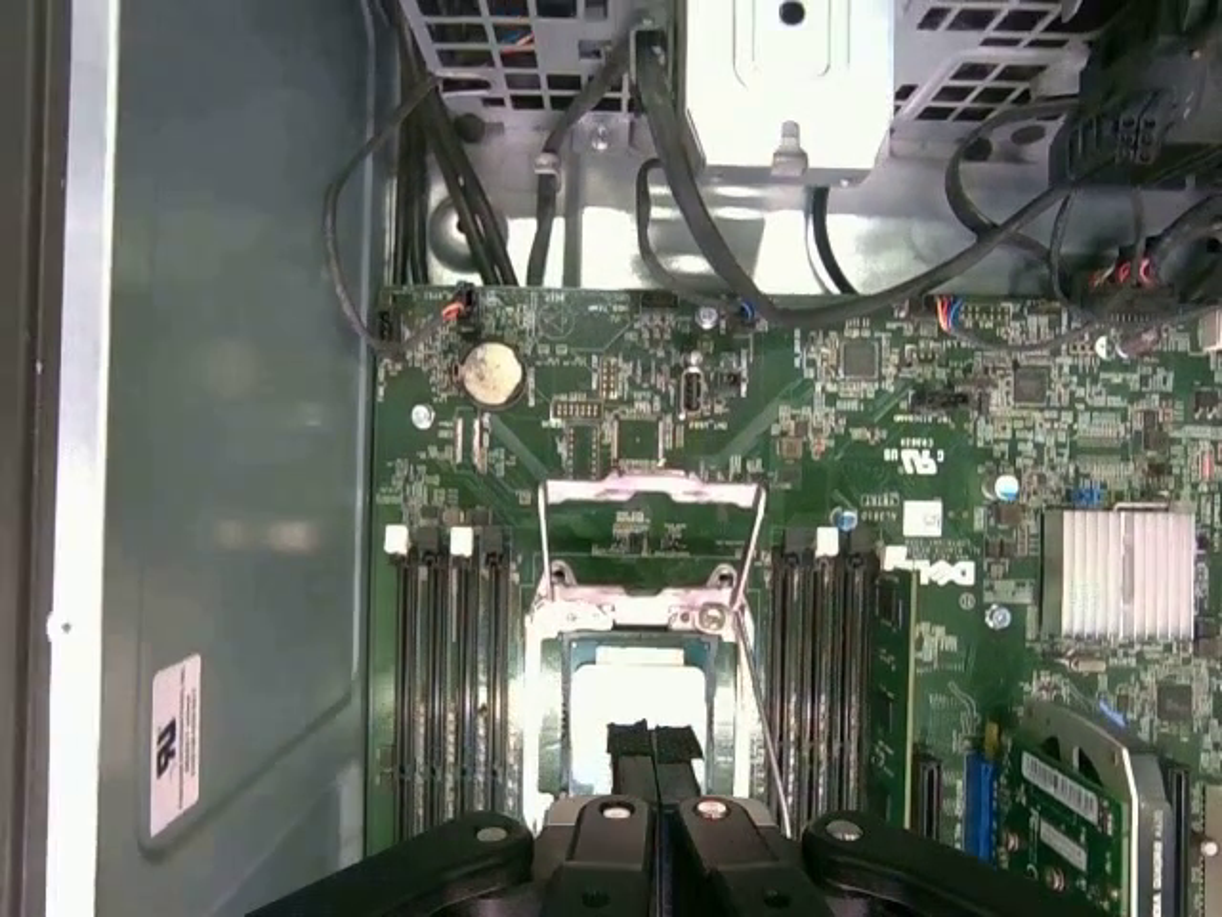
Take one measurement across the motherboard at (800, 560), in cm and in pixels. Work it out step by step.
Actual size ≈ 16.3 cm
Edge pixels: (790, 815), (810, 332)
Size in the image = √((810 - 790)² + (815 - 332)²) = 483 px
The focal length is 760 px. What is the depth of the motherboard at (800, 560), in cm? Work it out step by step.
Distance from the camera = focal length × actual size / size in the image = 760 × 16.3 / 483 = 25.6 cm
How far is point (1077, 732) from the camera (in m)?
0.206
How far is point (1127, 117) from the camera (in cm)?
16.7
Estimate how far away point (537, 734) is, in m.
0.253
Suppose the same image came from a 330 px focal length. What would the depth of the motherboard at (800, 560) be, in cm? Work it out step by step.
Distance from the camera = focal length × actual size / size in the image = 330 × 16.3 / 483 = 11.1 cm
